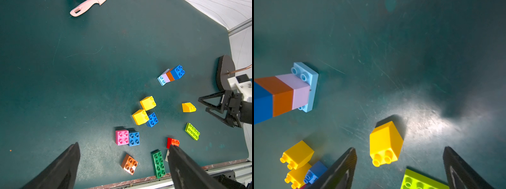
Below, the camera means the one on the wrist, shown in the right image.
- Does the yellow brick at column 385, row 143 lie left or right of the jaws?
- Left
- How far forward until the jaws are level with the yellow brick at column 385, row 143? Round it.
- 2 centimetres
